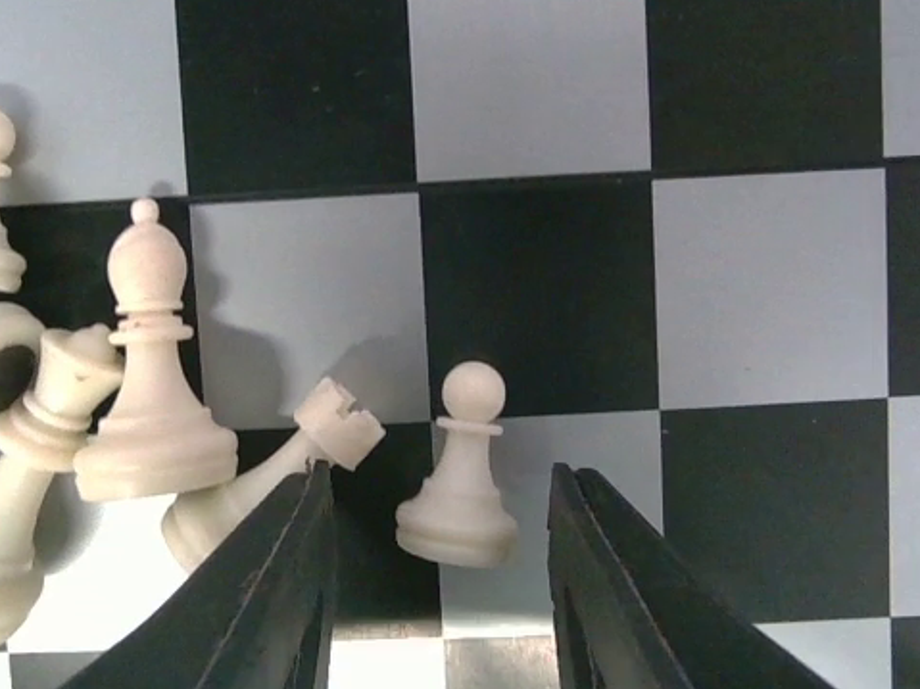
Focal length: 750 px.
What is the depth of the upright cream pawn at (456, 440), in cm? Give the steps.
Physical span ~ 2.5 cm
Edges: (456, 367), (456, 565)
Apparent span = 565 - 367 = 198 px
Distance from the camera = focal length * physical span / apparent span = 750 * 2.5 / 198 = 9.5 cm
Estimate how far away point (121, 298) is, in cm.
9.6
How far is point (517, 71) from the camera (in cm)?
10.1
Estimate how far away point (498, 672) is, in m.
0.106
